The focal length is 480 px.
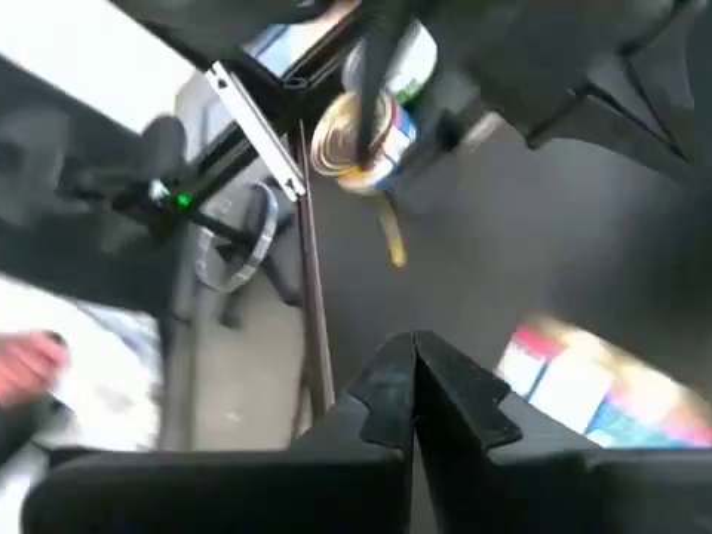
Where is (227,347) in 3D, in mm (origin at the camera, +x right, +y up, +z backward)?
(-502, -317, -1909)

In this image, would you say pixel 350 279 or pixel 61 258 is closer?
pixel 350 279

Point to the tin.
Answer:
(607,392)

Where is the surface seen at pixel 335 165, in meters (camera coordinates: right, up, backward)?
(-0.016, 0.083, -0.398)

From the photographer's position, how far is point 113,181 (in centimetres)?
61.6

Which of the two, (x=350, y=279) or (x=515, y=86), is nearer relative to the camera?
(x=515, y=86)

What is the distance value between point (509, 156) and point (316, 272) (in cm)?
18.5

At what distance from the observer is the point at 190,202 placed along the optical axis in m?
0.64

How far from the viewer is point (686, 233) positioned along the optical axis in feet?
0.78

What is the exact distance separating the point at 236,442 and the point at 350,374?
148.1cm

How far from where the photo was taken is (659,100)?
0.18 metres

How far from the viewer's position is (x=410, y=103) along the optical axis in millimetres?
420

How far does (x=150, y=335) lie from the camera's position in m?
2.08

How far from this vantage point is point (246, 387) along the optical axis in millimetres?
1742

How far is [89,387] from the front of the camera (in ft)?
6.00

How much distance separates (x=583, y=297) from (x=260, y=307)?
1.68m

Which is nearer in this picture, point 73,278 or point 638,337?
point 638,337

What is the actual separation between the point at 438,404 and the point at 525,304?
220mm
